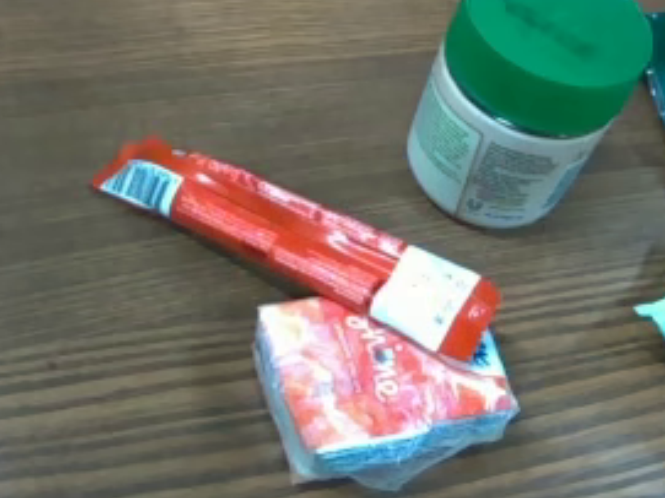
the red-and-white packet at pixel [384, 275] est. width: 2.5 cm.
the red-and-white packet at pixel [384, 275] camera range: 25.2 cm.
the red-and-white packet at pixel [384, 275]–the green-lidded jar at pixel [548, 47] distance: 9.0 cm.
